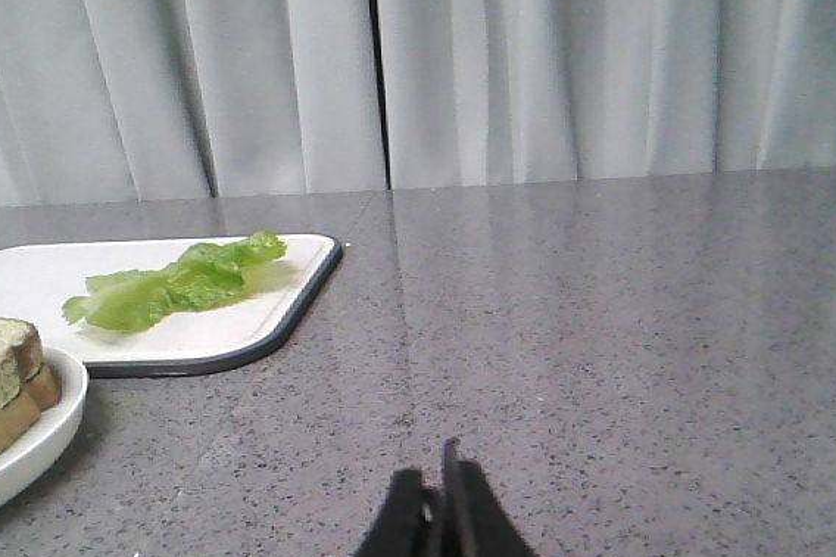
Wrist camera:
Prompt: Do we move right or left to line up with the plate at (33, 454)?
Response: left

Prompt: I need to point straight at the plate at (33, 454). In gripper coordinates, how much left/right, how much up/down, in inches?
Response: 6.3 left and 3.1 down

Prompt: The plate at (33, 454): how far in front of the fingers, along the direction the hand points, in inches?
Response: 6.1

